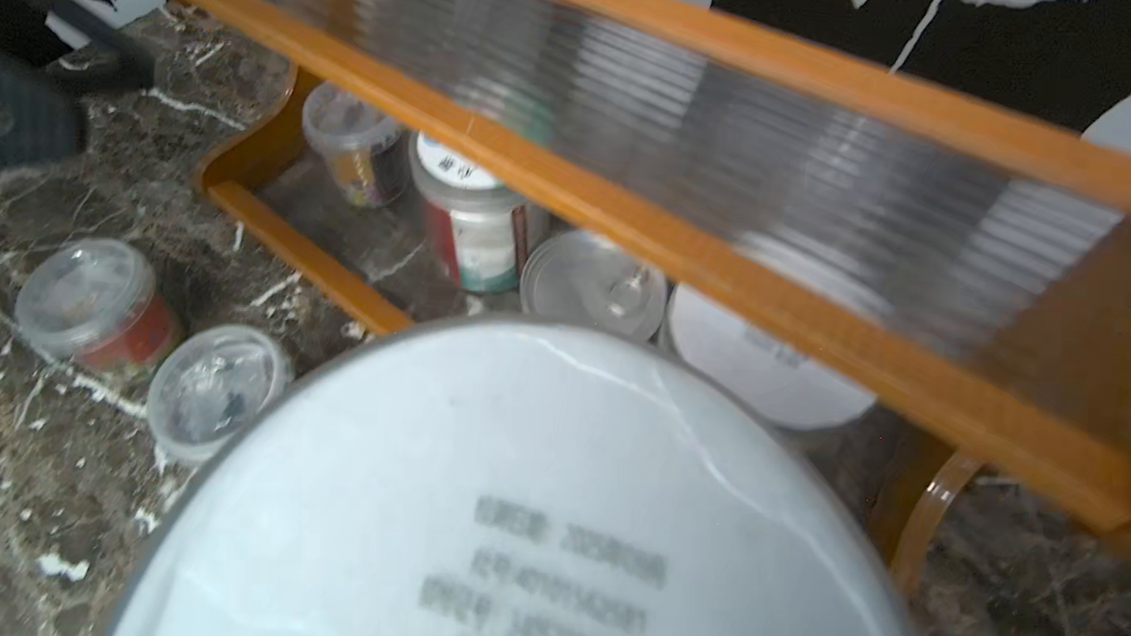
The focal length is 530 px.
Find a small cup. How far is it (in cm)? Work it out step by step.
Pixel: (96, 316)
Endpoints: (61, 250), (122, 371)
Span in pixels = sqrt((122 - 61)^2 + (371 - 250)^2) = 136 px
Real span ≈ 7.7 cm
Distance = focal length * real span / span in pixels = 530 * 7.7 / 136 = 30.0 cm
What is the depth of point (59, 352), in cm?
29.5
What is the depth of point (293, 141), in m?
0.443
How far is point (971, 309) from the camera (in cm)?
17.3
